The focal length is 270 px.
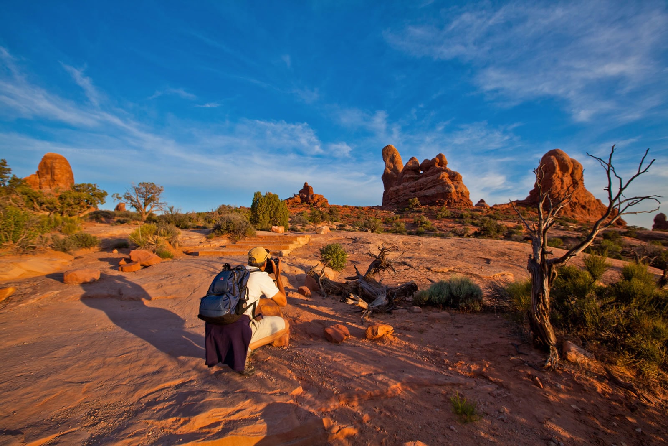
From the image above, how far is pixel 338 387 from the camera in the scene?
304cm

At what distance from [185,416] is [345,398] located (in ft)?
4.99

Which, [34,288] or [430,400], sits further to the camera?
[34,288]

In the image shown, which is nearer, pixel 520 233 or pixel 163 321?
pixel 163 321

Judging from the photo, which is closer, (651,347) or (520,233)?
(651,347)

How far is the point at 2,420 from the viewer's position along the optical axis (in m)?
2.15

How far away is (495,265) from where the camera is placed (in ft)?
34.9

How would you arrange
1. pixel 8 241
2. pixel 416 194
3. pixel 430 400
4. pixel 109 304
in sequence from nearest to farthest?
pixel 430 400
pixel 109 304
pixel 8 241
pixel 416 194

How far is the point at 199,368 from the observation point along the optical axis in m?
3.23

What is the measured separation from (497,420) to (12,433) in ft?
13.6

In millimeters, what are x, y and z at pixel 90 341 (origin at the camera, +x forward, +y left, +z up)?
(3818, 3436, -1675)

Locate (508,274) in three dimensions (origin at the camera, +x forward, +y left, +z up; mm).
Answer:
(9430, -6083, -1807)

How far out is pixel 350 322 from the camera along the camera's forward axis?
556 centimetres

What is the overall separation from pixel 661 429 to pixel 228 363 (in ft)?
14.5

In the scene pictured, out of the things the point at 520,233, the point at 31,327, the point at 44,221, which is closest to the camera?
the point at 31,327

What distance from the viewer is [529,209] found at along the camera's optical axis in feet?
129

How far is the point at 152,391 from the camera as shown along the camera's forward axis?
273cm

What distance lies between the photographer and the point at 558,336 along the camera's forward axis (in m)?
4.09

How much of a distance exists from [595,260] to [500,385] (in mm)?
3921

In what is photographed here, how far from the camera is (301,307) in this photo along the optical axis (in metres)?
6.30

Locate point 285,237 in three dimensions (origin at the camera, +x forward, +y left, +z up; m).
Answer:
(14.09, 2.54, -0.76)

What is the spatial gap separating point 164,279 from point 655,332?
9.37 metres

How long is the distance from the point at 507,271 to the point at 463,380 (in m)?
7.74
